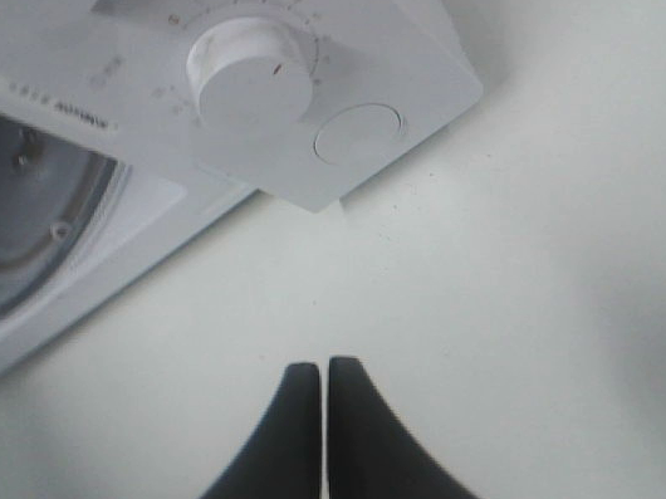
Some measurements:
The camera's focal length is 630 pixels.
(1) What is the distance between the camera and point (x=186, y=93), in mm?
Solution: Roughly 203 mm
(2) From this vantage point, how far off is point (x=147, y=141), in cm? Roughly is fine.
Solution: Roughly 22 cm
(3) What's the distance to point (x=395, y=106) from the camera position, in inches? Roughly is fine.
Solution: Roughly 9 in
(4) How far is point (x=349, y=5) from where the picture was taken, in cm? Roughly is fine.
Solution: Roughly 19 cm
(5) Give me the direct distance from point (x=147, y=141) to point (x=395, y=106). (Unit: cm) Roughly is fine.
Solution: Roughly 9 cm
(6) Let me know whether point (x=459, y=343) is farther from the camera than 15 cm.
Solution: Yes
